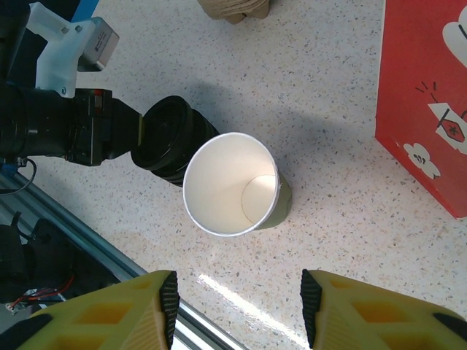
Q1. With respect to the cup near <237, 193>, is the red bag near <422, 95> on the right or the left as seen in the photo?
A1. Right

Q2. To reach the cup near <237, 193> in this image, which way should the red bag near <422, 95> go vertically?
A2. Down

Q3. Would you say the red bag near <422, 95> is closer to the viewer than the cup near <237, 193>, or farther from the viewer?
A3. Closer

